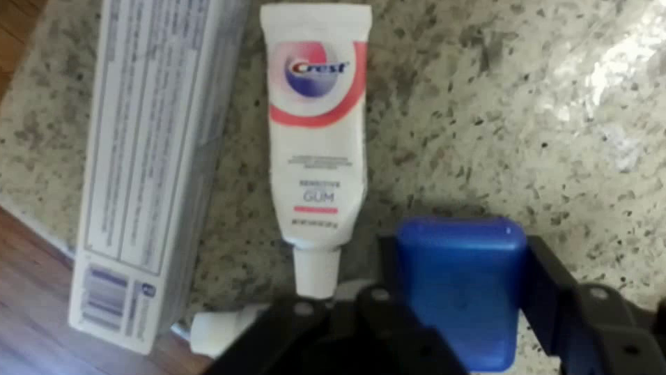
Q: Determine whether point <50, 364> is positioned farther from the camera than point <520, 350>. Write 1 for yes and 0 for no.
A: 1
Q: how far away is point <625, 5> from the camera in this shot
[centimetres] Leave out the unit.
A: 15.4
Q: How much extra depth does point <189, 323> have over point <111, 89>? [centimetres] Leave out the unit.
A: 5.8
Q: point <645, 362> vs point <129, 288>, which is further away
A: point <129, 288>
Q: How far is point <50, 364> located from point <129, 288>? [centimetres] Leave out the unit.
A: 145.5
